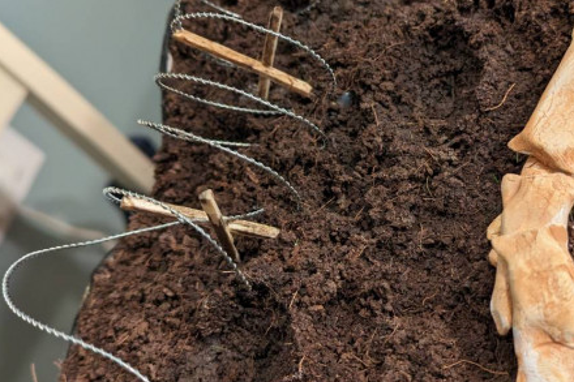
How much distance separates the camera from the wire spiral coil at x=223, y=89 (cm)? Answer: Close to 29.8 centimetres.
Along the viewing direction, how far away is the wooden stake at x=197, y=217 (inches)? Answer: Estimated at 9.4 inches.
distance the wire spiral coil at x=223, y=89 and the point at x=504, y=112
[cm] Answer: It's about 10.8 centimetres.
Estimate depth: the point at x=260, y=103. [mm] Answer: Somewhere near 286 millimetres.
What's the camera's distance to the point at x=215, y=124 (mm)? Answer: The camera is 289 millimetres from the point at x=215, y=124.
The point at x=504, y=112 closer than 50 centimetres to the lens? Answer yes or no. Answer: Yes.
